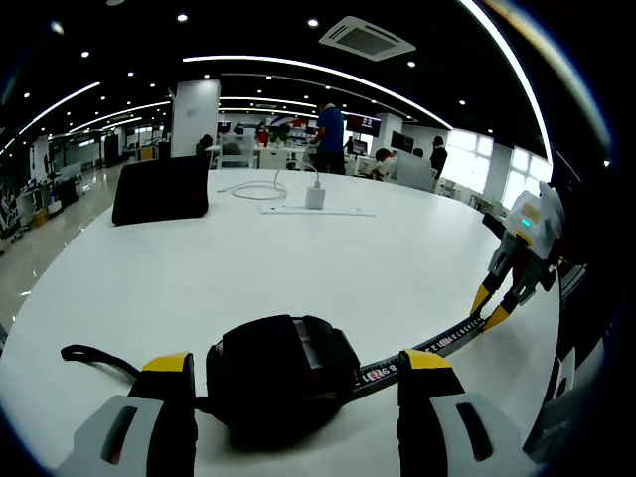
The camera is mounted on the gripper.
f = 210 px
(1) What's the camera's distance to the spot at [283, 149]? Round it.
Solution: Approximately 3.1 metres.
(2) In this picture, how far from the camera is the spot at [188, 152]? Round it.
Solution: Approximately 4.2 metres.
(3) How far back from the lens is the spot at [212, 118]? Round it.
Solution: Approximately 4.1 metres.
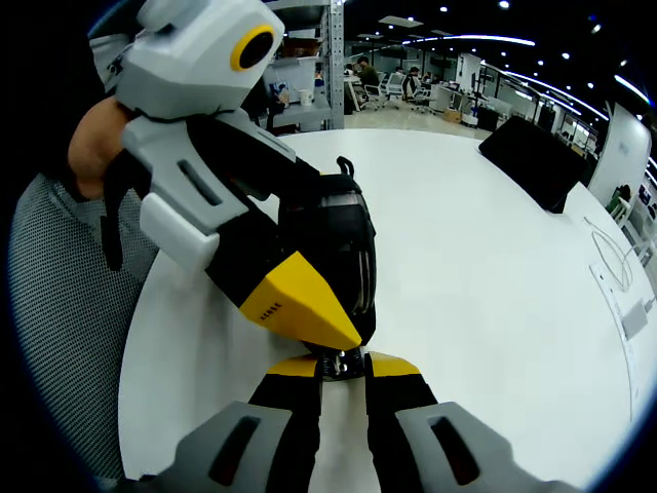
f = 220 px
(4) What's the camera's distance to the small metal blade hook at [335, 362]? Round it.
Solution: Approximately 0.1 metres.
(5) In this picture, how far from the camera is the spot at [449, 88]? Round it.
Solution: Approximately 3.4 metres.
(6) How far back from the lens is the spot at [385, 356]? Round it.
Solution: Approximately 0.1 metres.
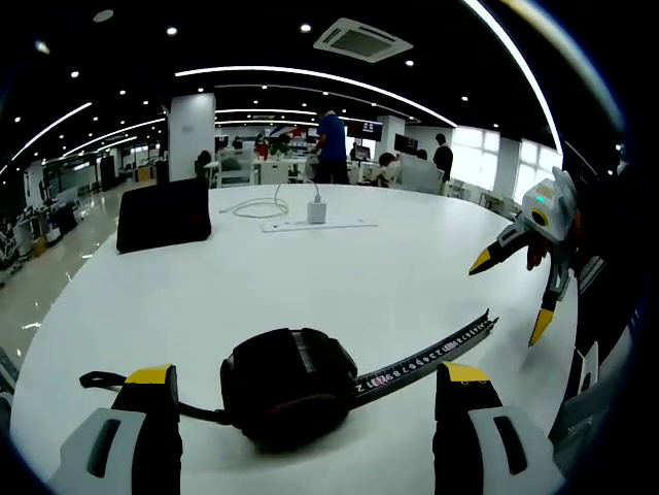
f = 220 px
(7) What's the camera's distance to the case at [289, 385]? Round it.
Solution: Approximately 0.1 metres.
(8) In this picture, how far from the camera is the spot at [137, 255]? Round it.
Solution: Approximately 0.3 metres.
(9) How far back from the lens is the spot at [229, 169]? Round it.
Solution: Approximately 2.8 metres.
